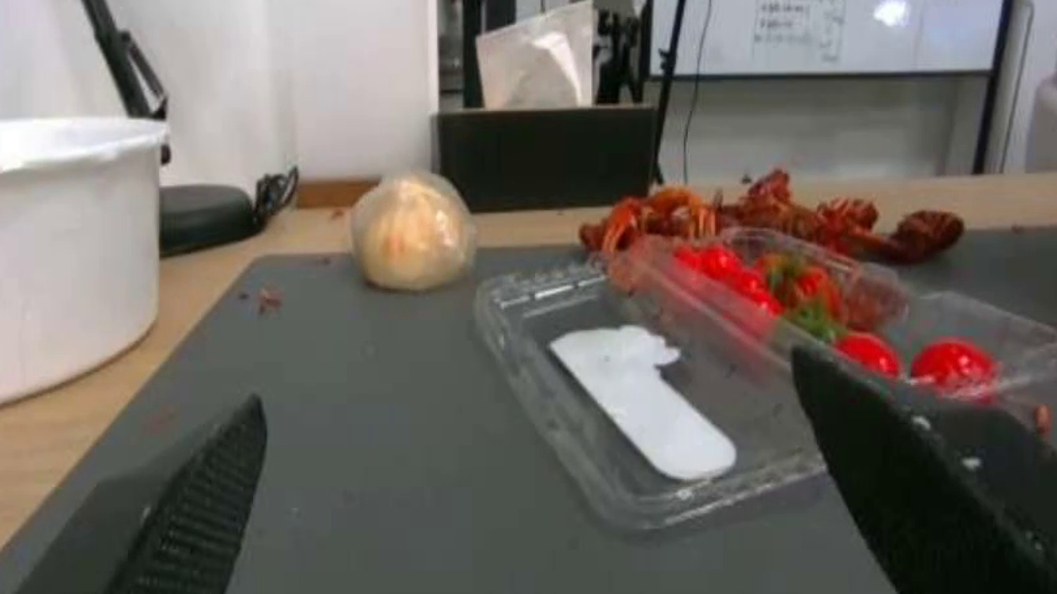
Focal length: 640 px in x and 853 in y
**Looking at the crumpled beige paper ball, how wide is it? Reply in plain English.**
Probably around 8.8 centimetres.

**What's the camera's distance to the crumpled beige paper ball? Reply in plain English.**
I'd say 43.1 centimetres.

